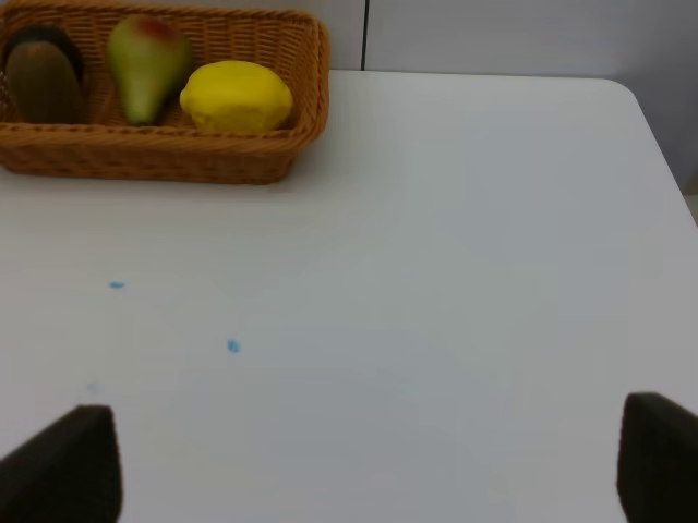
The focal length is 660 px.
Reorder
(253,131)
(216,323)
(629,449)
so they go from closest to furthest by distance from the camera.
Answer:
(629,449)
(216,323)
(253,131)

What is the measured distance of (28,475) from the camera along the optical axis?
0.301 ft

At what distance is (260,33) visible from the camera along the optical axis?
614 millimetres

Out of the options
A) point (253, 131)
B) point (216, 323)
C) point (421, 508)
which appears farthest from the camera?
point (253, 131)

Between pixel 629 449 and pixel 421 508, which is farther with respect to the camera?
pixel 421 508

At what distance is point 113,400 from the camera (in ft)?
1.35

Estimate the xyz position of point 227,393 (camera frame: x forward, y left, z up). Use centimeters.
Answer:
(42.0, 7.9, -8.3)

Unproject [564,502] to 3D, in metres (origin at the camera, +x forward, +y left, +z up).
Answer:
(0.387, -0.122, -0.139)

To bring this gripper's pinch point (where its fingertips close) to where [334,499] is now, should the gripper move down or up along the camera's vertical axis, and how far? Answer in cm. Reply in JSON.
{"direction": "down", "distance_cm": 10.5}

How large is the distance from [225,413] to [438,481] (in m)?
0.14

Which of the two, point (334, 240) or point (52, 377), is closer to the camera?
point (52, 377)

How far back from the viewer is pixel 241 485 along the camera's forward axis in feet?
1.25

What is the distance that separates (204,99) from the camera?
0.52 metres

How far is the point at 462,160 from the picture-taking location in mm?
588

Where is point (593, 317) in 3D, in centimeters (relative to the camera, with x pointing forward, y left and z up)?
(48.0, -17.3, -3.9)

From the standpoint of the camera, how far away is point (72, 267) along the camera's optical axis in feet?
1.57

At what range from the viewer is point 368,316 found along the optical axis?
0.47 meters

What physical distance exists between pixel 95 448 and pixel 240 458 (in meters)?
0.30

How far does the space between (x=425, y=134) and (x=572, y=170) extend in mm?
133

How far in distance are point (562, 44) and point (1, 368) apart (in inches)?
22.09

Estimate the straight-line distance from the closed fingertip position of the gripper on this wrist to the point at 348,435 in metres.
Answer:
0.30

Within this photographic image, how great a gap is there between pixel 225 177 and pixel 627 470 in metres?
0.46

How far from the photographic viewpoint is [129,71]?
548 mm

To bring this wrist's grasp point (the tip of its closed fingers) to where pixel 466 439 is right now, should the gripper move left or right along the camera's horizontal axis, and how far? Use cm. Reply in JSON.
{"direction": "right", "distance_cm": 6.8}

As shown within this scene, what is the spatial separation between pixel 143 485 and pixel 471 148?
0.39m

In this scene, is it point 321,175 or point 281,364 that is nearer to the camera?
point 281,364

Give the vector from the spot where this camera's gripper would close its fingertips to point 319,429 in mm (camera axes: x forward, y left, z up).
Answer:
(287, 23, -73)
